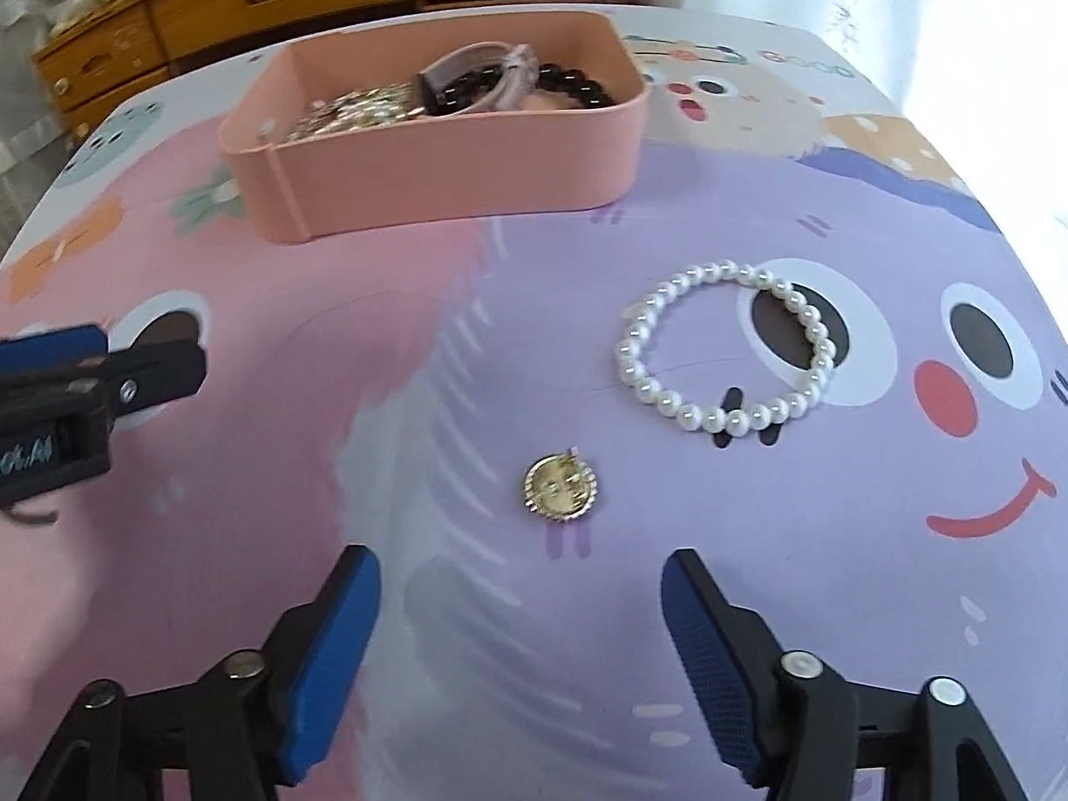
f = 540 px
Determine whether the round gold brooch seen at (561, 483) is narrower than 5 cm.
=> Yes.
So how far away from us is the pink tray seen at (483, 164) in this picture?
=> 18.0 cm.
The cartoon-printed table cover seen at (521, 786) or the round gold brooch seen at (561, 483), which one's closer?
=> The cartoon-printed table cover.
